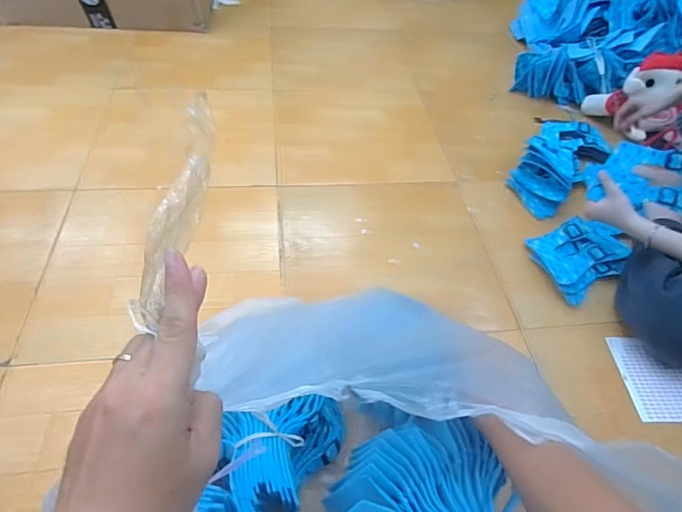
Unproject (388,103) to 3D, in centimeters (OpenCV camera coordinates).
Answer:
(12.8, -41.1, 131.4)

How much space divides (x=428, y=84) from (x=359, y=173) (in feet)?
1.57

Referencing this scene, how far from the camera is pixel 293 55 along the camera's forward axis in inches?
57.32

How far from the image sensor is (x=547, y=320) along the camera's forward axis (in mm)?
834

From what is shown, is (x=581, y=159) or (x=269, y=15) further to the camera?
(x=269, y=15)

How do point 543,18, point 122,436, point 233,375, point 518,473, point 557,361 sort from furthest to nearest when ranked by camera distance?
point 543,18 → point 557,361 → point 518,473 → point 233,375 → point 122,436

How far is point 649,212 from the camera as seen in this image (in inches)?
39.27

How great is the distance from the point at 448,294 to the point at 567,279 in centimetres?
21.3

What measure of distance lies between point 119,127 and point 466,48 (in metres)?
1.07

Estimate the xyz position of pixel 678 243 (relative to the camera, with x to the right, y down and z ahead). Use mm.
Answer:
(555, -20, 786)

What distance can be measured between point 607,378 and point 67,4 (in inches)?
65.11

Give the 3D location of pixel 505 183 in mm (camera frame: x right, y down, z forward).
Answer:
(370, -162, 1086)

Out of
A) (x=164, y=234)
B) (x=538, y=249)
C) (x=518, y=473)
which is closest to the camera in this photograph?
(x=164, y=234)

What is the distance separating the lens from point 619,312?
2.752 feet

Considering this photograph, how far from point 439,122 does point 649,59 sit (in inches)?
21.68

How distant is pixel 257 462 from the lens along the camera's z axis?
53.4cm

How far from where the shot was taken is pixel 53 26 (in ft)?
4.77

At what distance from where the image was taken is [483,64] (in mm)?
1484

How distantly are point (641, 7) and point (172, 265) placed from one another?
1.57 m

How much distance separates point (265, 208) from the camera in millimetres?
1000

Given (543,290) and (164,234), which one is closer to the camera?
(164,234)

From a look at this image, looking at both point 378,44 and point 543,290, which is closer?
point 543,290

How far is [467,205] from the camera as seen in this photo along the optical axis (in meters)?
1.05
